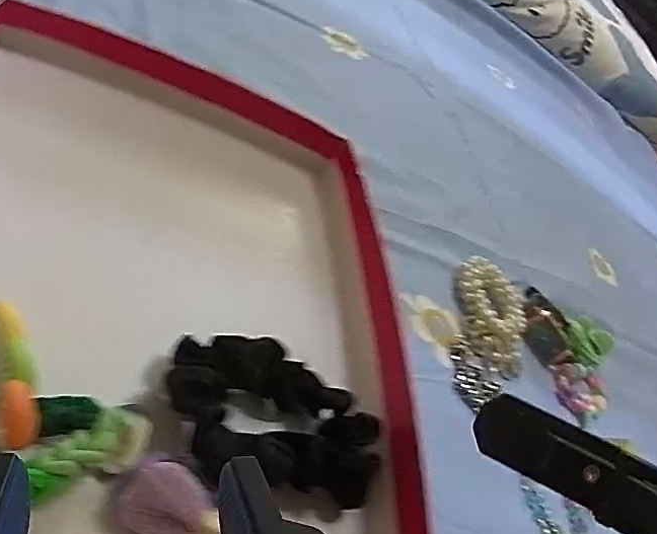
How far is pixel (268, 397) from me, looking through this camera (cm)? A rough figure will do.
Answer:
23 centimeters
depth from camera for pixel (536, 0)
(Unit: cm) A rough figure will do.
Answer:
102 centimeters
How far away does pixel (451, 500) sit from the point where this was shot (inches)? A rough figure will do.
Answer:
11 inches
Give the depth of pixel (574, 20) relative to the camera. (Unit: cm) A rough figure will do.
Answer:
107 centimeters
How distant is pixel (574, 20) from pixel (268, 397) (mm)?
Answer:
1108 millimeters
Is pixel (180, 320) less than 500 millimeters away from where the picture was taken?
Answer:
Yes
